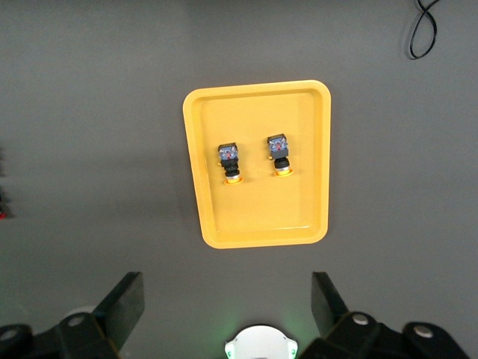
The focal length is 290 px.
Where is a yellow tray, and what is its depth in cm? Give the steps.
Location: (269, 209)
Opposite edges: (255, 84), (266, 245)
Size in pixels = sqrt((266 - 255)^2 + (245 - 84)^2) = 161 px
Physical size ≈ 33.3 cm
Depth = focal length * physical size / size in pixels = 290 * 33.3 / 161 = 60.0 cm
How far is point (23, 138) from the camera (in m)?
0.583
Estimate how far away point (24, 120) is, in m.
0.570
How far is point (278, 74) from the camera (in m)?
0.525
